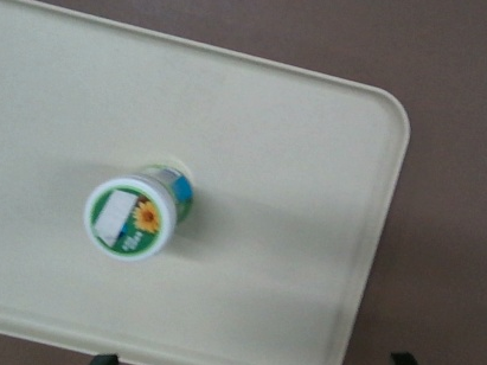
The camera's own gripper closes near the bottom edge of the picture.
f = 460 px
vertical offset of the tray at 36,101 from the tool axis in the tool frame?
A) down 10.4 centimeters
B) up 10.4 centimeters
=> B) up 10.4 centimeters
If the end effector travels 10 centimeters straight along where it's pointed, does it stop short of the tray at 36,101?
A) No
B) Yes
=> B) Yes
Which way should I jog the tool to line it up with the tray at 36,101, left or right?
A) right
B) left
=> B) left
